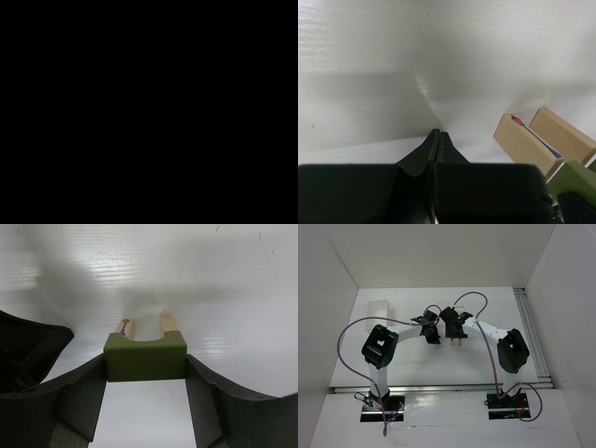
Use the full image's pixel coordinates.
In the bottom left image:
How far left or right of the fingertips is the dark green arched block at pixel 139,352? 0.4 centimetres left
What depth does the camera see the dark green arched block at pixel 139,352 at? 13.3 centimetres
